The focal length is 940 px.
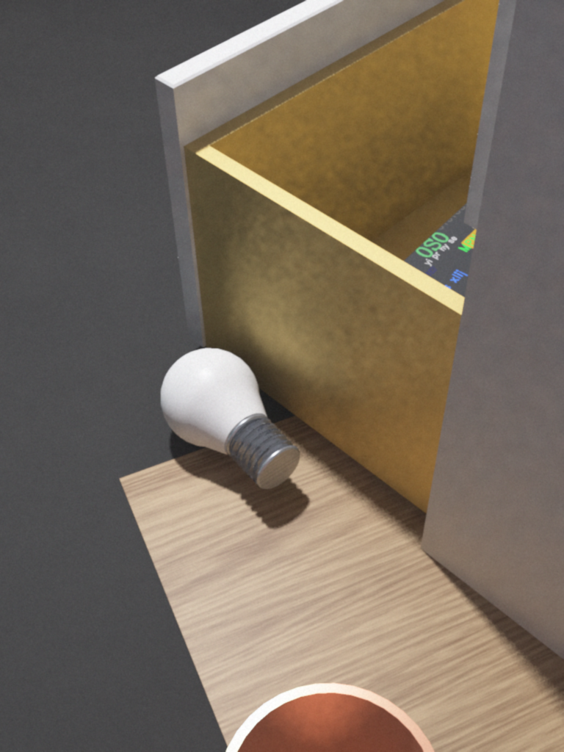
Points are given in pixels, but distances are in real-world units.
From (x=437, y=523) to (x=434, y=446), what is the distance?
0.117ft

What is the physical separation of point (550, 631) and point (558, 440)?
112 millimetres

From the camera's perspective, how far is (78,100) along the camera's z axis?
0.691 metres

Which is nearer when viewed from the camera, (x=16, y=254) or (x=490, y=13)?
(x=490, y=13)

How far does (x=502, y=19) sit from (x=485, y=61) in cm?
30.9

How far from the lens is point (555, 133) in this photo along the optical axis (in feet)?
0.821

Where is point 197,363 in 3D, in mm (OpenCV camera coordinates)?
(-40, -6, 445)

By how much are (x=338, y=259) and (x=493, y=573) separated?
0.148 metres

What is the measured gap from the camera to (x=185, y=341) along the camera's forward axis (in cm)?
52.3

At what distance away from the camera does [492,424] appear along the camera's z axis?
34.0cm

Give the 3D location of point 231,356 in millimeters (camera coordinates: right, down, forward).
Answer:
(-24, -9, 454)

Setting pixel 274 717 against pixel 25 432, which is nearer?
pixel 274 717

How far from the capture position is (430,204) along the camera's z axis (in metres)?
0.584

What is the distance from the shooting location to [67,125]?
66.8 cm

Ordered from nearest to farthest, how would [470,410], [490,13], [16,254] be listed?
[470,410]
[490,13]
[16,254]

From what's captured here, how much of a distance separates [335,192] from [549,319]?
23.6 cm

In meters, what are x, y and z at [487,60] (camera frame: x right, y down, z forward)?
(0.120, -0.184, 0.547)

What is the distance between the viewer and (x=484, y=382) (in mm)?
330

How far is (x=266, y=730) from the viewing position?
0.300 m

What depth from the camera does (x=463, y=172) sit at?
600 millimetres

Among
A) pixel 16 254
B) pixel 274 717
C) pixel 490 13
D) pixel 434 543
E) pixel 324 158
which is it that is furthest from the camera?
pixel 16 254

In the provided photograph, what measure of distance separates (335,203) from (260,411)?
136mm

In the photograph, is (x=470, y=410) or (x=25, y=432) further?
(x=25, y=432)
